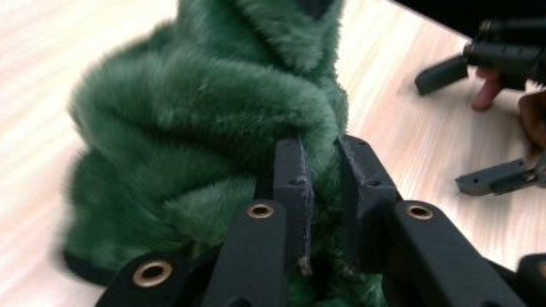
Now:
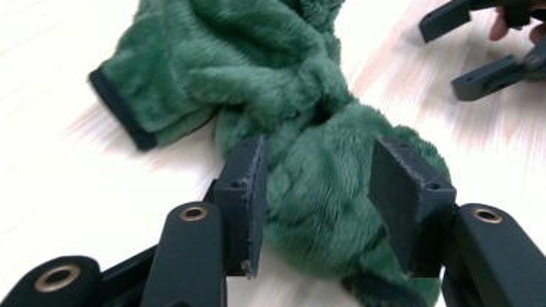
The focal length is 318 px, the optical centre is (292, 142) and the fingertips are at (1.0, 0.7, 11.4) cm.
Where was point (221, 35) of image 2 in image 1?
[179, 142]
